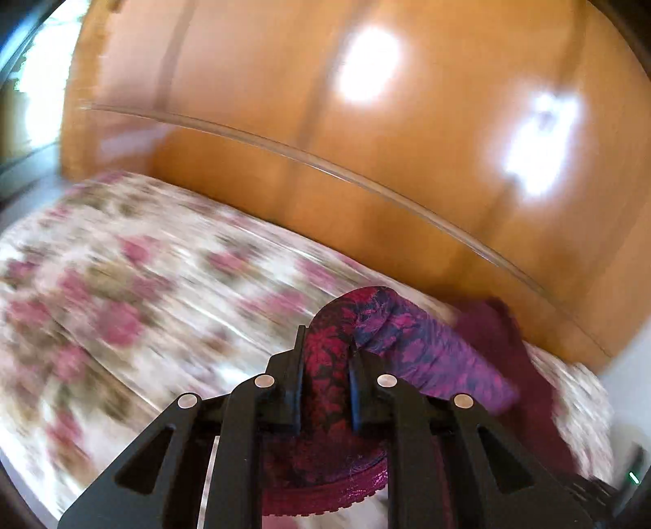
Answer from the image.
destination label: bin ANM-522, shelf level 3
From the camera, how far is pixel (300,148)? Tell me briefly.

It's roughly 16.5 inches from the lens.

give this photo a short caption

gripper holding patterned cloth over a bed

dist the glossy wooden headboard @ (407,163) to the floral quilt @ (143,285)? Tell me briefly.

Roughly 17.6 inches in a straight line.

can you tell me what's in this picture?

a black gripper is holding a dark red and purple patterned cloth over a floral bedspread, with a shiny wooden headboard behind it.

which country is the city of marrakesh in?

morocco

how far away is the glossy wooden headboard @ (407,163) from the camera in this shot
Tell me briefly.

Looks like 15.4 inches.

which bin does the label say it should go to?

ANM-522

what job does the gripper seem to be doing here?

picking up or handling a cloth

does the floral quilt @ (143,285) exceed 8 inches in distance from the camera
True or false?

true

